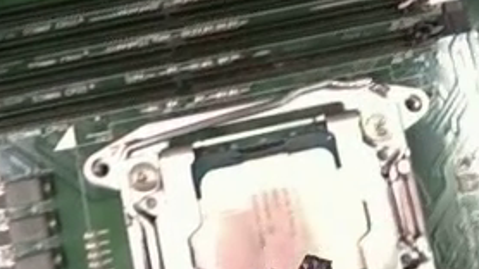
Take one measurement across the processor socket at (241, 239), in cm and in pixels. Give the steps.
Real size ≈ 8.3 cm
Endpoints: (135, 263), (417, 200)
Size in pixels = √((417 - 135)² + (263 - 200)²) = 289 px
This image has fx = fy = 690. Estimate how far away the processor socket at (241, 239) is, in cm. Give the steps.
Distance from the camera = focal length × real size / size in pixels = 690 × 8.3 / 289 = 19.8 cm
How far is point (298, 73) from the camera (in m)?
0.207
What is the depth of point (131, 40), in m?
0.208
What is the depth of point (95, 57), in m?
0.205
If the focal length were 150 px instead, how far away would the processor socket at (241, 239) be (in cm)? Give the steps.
Distance from the camera = focal length × real size / size in pixels = 150 × 8.3 / 289 = 4.3 cm
